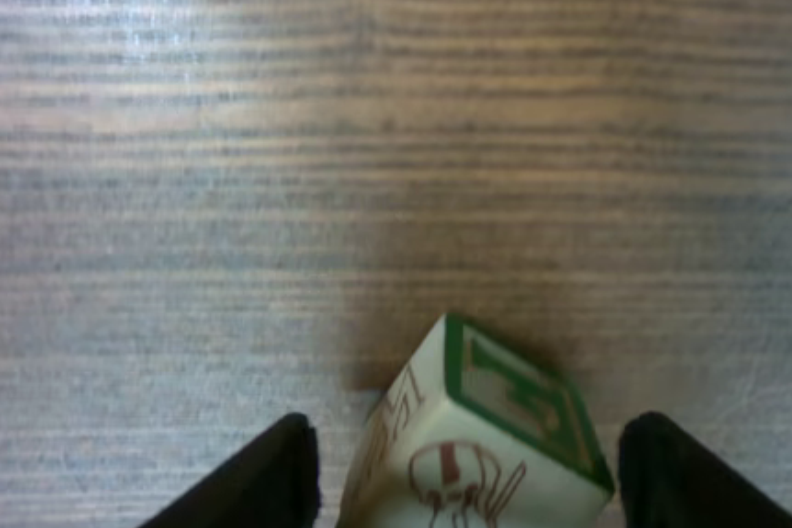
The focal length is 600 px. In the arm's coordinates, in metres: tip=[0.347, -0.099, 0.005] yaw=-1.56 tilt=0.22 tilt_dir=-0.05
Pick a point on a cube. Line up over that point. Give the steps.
Cube: pixel (480, 481)
Going straight down, the gripper lands at: (474, 444)
Gap right in the image ≈ 0.001 m
Gap up in the image ≈ 0.002 m
Image right, in the arm's axes = (cos(yaw), sin(yaw)) = (cos(-1.56), sin(-1.56)) = (0.011, -1.000)
Image up, in the arm's axes = (-sin(yaw), cos(yaw)) = (1.000, 0.011)
Move = gap right × image right + gap up × image up = 0.001 × (0.011, -1.000) + 0.002 × (1.000, 0.011) = (0.002, -0.001) m
New position = tip + move = (0.347, -0.099) + (0.002, -0.001) = (0.349, -0.100) m
Distance to move = √(0.002² + (-0.001)²) = 0.002 m
Lined up before the move (within 0.02 m)? 0.002 < 0.02, so yes
